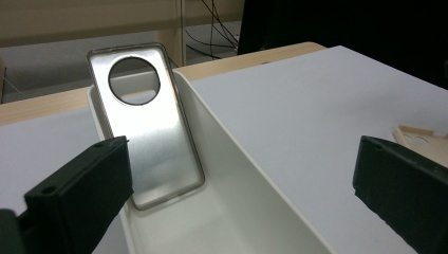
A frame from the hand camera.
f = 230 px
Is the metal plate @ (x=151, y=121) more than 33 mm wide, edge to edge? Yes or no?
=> yes
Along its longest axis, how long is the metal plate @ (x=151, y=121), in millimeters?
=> roughly 163 mm
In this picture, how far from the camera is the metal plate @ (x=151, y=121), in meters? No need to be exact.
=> roughly 0.24 m
